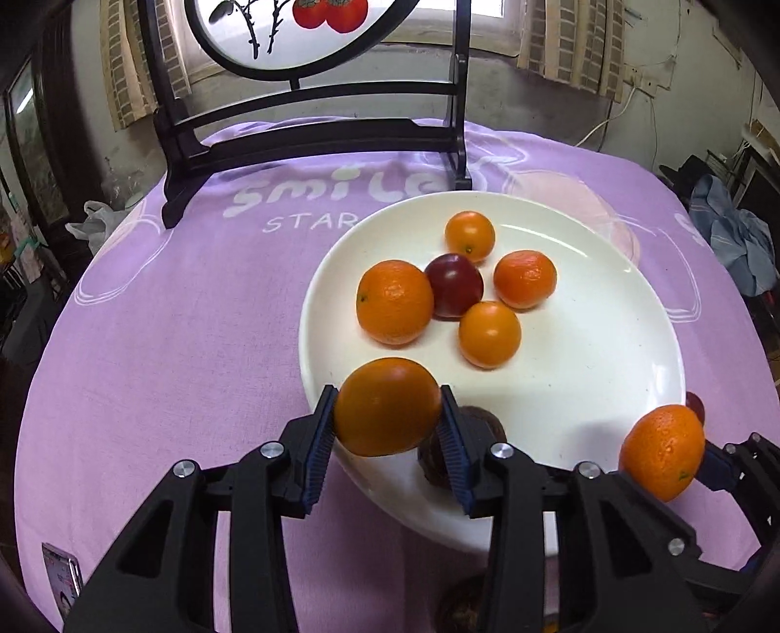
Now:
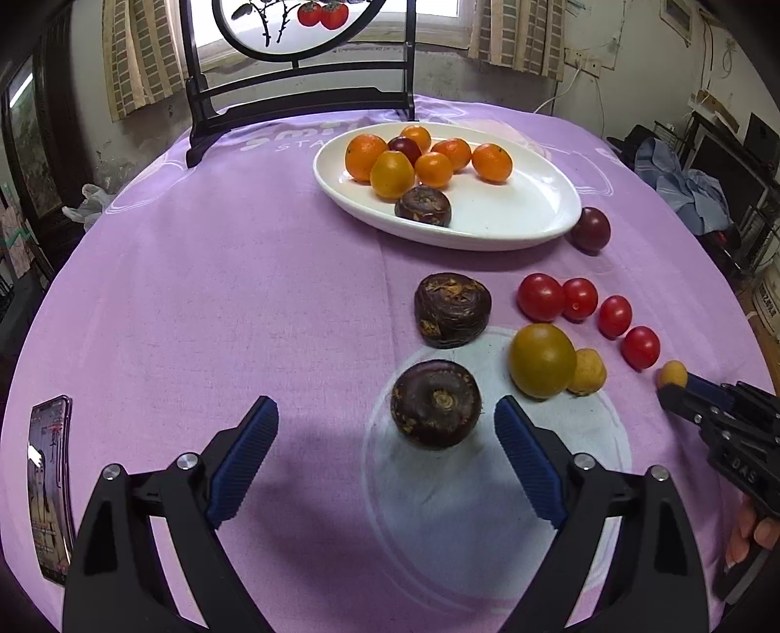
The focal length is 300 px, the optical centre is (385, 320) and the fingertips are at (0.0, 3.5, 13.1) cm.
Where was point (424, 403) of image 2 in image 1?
out of view
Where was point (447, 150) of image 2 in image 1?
[525, 282]
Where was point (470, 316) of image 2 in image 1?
out of view
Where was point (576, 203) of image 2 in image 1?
[680, 386]
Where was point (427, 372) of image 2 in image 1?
out of view
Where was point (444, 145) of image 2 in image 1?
[520, 269]
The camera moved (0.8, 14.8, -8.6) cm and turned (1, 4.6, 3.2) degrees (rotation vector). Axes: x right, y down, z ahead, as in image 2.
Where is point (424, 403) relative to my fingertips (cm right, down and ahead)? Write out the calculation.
In image 1: out of view, so can't triangulate
Depth by eye: about 13.0 cm
Right of the camera = (x - centre x) * depth / focal length = (424 - 385) * 13.0 / 300 = 1.7 cm
Down from the camera = (y - centre y) * depth / focal length = (403 - 320) * 13.0 / 300 = 3.6 cm
From the fingertips = (right, down, depth) - fingertips = (1.7, 3.6, 13.0) - (0.0, 3.5, 13.1) = (1.7, 0.1, -0.1) cm
Would closing now pinch that exact spot? yes
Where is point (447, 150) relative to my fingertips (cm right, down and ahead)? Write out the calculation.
In image 1: (525, 282)
Lens distortion: too large to triangulate
Depth by eye: about 26.3 cm
Right of the camera: about 6.3 cm
Down from the camera: about -17.1 cm
From the fingertips = (right, down, depth) - fingertips = (6.3, -17.1, 26.3) - (0.0, 3.5, 13.1) = (6.3, -20.6, 13.2) cm
Would closing now pinch that exact spot? no
